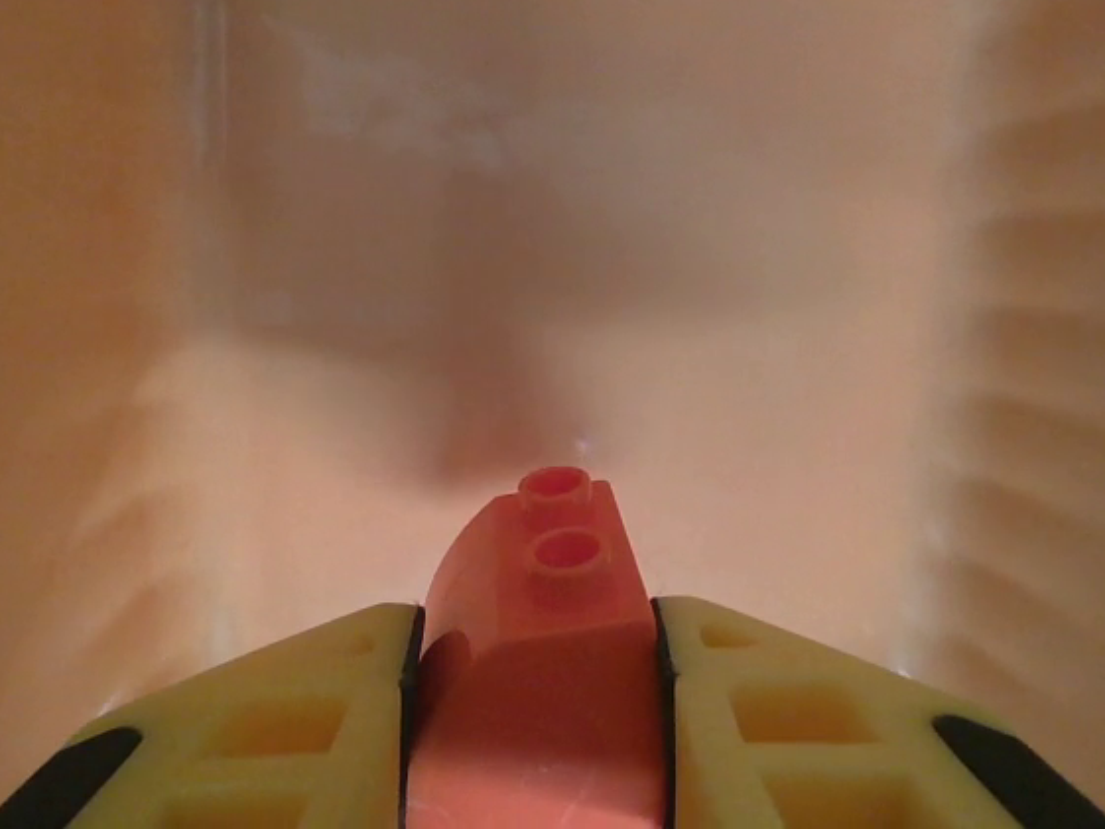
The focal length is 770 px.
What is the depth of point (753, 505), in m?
0.139
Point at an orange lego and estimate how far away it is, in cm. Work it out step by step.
Position in the image: (540, 686)
Endpoints: (426, 647), (654, 647)
Apparent size = 654 - 426 = 228 px
Real size ≈ 2.4 cm
Depth = focal length × real size / apparent size = 770 × 2.4 / 228 = 8.1 cm
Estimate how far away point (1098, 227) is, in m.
0.108
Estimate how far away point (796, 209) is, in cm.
13.0
